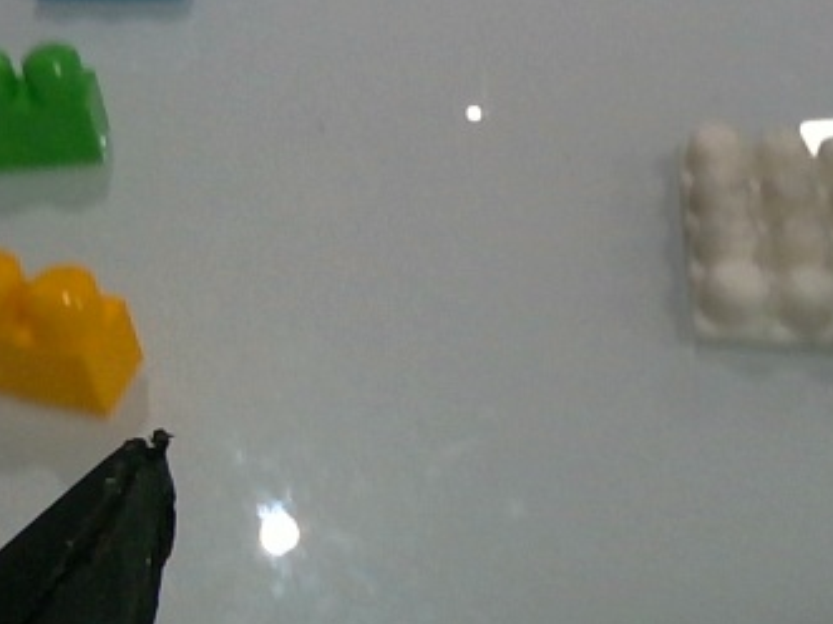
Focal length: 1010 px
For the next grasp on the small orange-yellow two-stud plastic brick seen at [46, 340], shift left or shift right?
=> In this image, the small orange-yellow two-stud plastic brick seen at [46, 340] sits on the gripper's left.
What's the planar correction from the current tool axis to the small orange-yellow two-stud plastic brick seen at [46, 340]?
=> The in-plane displacement from the gripper axis to the small orange-yellow two-stud plastic brick seen at [46, 340] amounts to 16.0 cm to the left and 15.7 cm down.
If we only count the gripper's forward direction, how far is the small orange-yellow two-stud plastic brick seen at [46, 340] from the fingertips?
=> The approach-axis offset between the TCP and the small orange-yellow two-stud plastic brick seen at [46, 340] is 22.0 cm.
